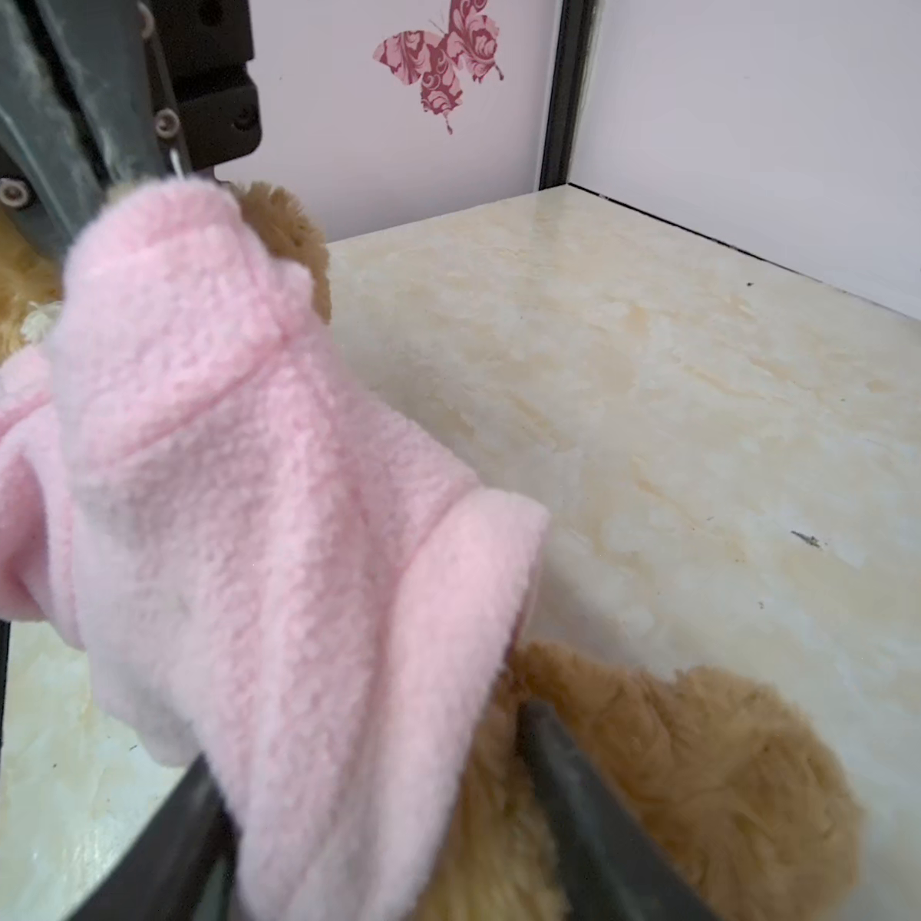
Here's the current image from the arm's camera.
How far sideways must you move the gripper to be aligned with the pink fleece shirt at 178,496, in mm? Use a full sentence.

The lateral offset of the pink fleece shirt at 178,496 from the gripper fingertips is 25 mm left.

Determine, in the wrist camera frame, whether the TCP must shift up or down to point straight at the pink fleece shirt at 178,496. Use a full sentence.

To be aimed dead at the pink fleece shirt at 178,496, I should move in my camera view up.

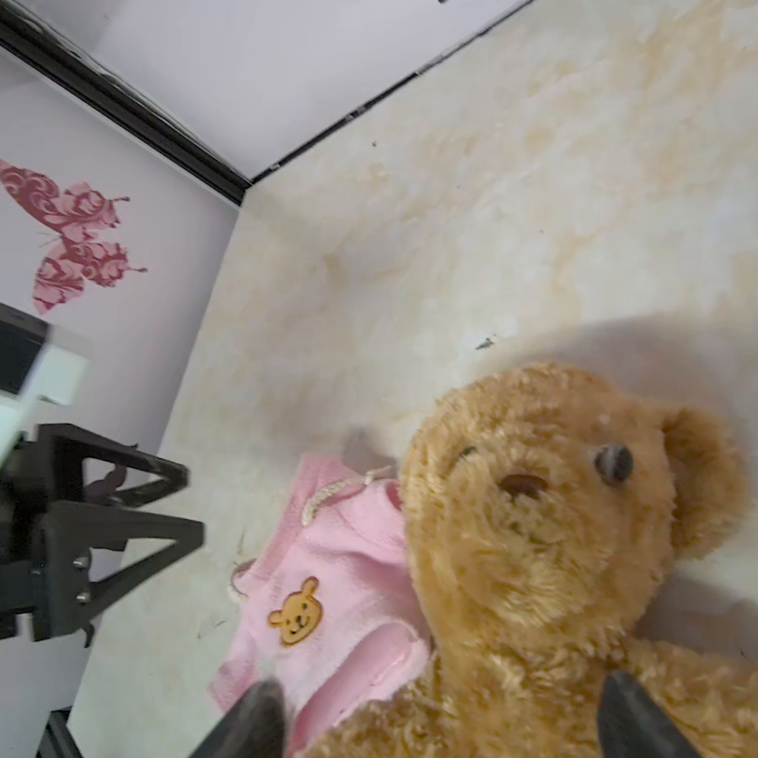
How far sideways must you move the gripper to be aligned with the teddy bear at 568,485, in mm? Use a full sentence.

The lateral offset of the teddy bear at 568,485 from the gripper fingertips is 44 mm right.

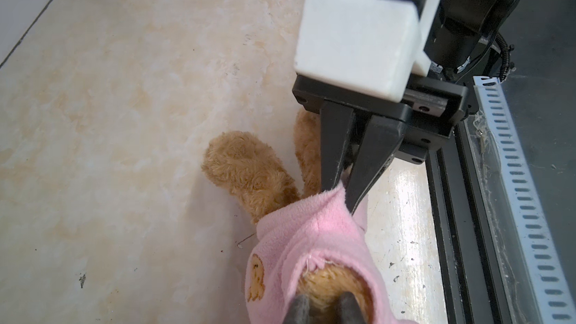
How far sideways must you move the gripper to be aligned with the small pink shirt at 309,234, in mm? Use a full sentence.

The lateral offset of the small pink shirt at 309,234 from the gripper fingertips is 5 mm left.

